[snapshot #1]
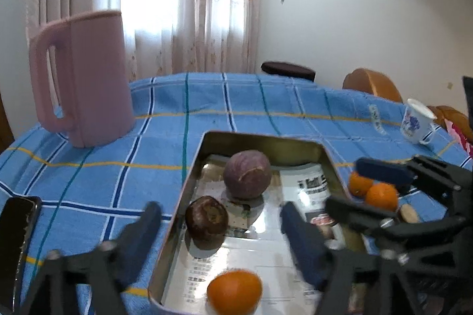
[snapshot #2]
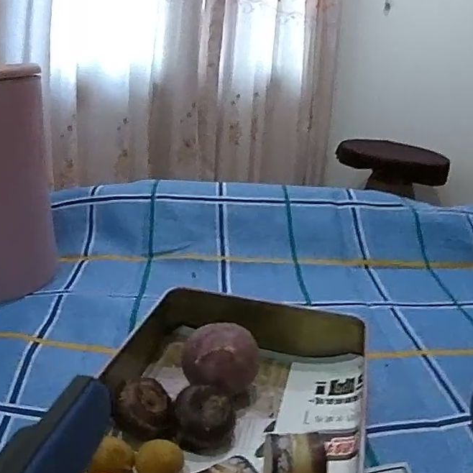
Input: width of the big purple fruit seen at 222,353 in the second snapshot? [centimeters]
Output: The big purple fruit seen at 222,353 in the second snapshot: about 5.1 centimetres.
